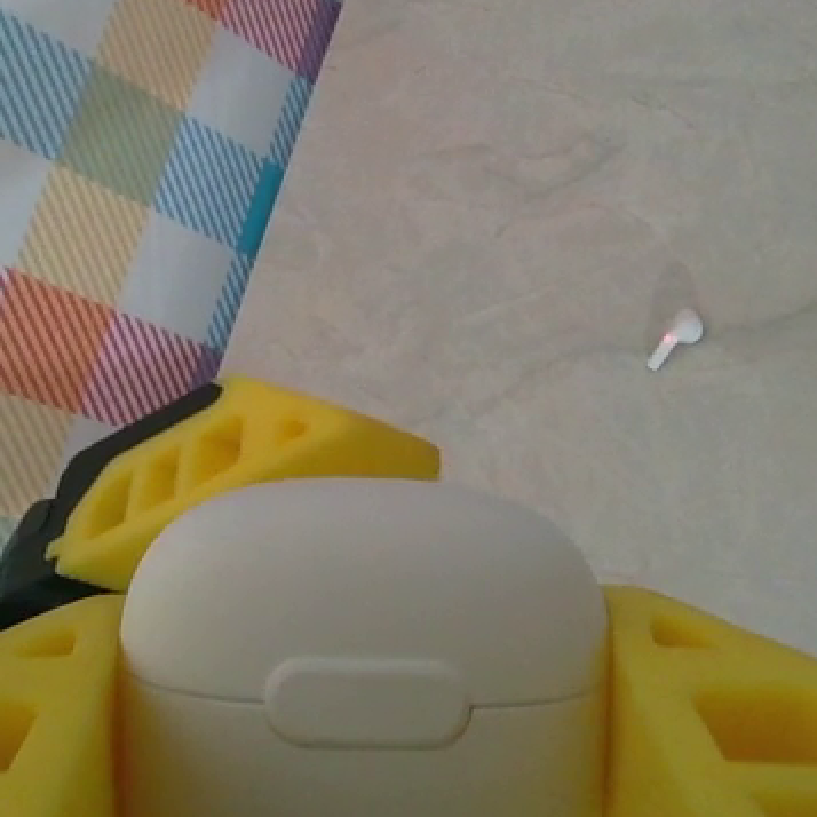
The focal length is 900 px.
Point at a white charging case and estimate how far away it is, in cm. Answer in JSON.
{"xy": [360, 669], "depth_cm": 6.9}
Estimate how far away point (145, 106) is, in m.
0.730
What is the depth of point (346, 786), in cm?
6.9
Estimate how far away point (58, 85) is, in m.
0.684
